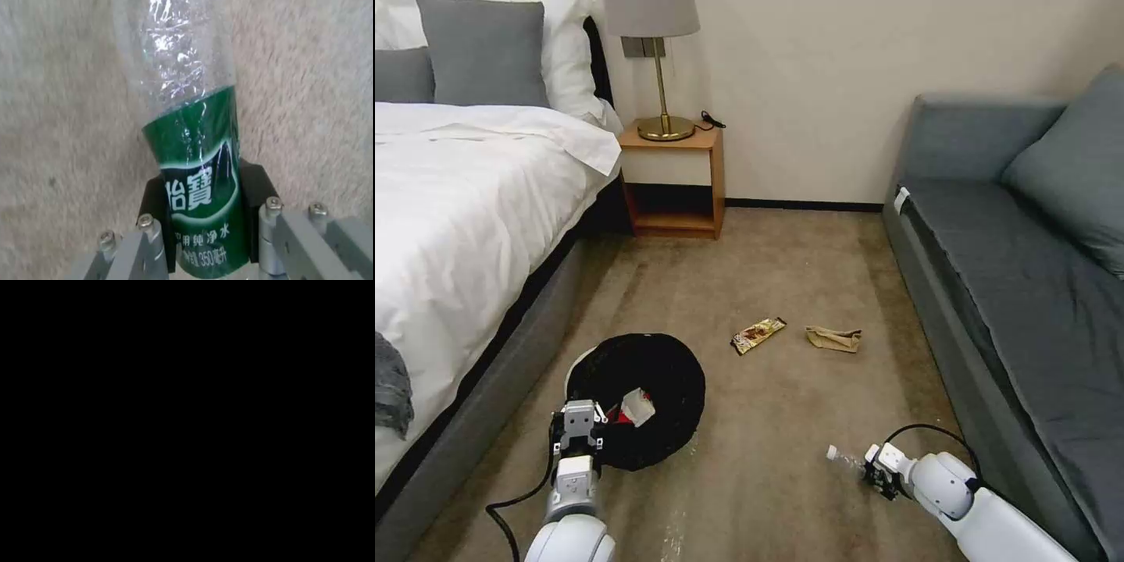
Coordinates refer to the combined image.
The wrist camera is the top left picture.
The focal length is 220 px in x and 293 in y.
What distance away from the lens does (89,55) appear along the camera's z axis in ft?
0.44

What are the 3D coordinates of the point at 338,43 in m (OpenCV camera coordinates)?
(0.132, -0.063, 0.183)

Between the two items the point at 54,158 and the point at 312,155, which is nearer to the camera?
the point at 54,158

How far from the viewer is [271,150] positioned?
0.17 meters

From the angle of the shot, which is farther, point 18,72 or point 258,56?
point 258,56

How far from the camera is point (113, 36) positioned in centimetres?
13.8

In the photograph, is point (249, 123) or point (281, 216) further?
point (249, 123)

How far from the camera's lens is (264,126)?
167mm

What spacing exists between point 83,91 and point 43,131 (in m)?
0.03

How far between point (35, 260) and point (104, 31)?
0.11 m

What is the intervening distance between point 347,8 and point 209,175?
0.19 meters

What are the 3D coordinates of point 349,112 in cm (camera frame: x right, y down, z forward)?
(14.4, -1.8, 18.6)

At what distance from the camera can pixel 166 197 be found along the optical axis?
4.06 inches

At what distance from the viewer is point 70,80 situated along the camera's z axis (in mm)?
133

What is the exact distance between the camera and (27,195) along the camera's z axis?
128mm

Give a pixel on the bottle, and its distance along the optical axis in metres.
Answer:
[190, 155], 0.093 metres

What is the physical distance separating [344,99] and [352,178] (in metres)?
0.05

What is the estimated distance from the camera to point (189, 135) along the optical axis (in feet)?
0.30
